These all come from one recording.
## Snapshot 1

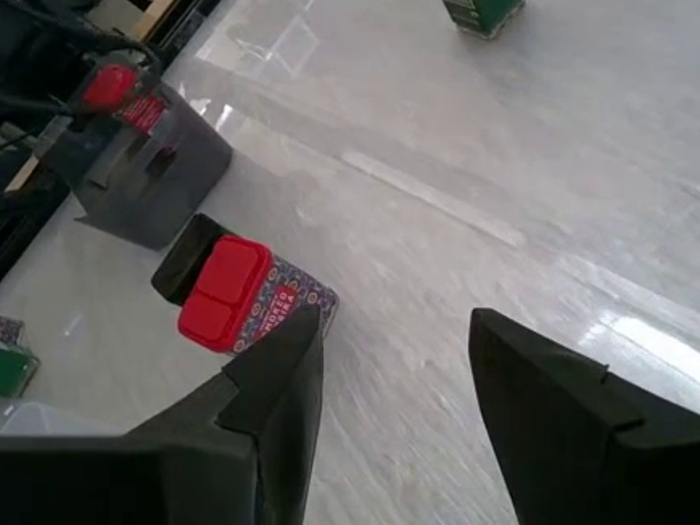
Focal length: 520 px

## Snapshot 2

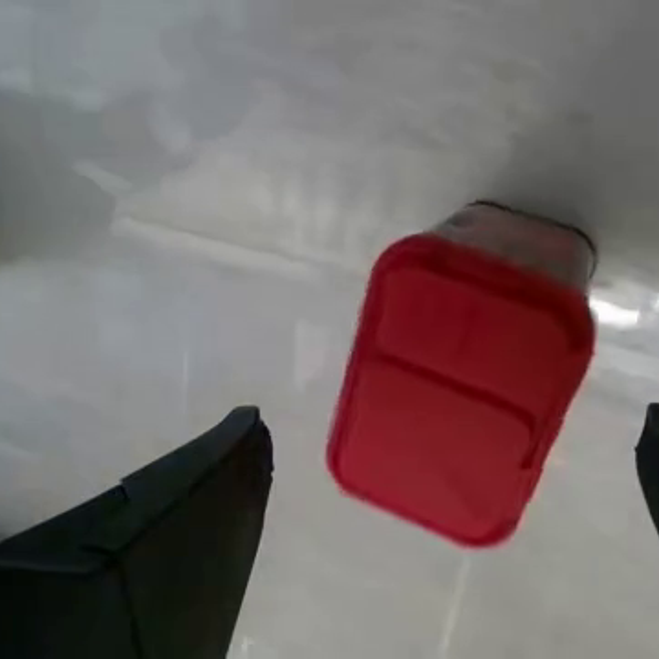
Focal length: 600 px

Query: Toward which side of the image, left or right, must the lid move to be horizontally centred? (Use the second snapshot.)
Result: left
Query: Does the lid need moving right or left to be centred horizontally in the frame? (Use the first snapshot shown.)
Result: right
